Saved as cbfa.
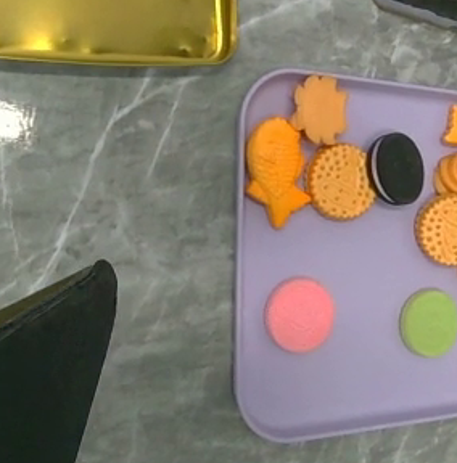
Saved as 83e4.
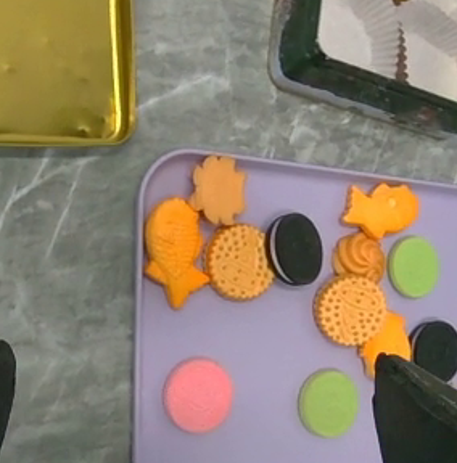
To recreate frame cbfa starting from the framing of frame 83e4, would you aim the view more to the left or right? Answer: left
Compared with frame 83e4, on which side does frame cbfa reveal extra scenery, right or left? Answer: left
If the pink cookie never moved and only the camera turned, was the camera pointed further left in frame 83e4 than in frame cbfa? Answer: no
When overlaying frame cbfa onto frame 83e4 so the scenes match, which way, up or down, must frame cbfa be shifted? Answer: down
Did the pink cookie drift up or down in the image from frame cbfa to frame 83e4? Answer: down
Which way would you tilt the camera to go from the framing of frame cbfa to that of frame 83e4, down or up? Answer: up
